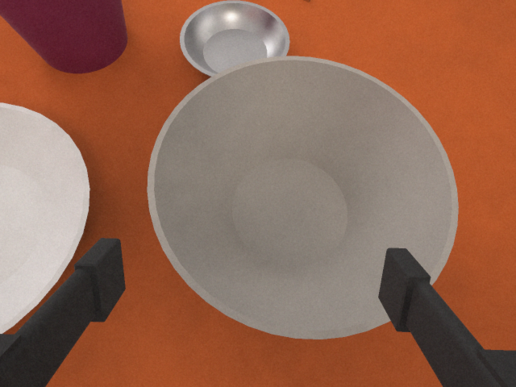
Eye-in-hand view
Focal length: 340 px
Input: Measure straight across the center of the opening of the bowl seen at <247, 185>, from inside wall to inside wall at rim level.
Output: 13.3 centimeters.
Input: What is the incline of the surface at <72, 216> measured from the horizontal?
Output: 36°.
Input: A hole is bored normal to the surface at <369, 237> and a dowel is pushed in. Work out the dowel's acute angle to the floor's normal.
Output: 52°.
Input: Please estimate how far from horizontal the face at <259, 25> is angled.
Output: 43°.
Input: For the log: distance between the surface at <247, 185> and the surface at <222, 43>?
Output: 11.9 centimeters.
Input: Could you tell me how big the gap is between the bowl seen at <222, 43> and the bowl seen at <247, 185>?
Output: 3.7 centimeters.
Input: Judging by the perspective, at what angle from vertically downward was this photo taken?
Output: 24°.
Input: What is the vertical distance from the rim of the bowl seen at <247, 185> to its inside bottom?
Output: 4.7 centimeters.
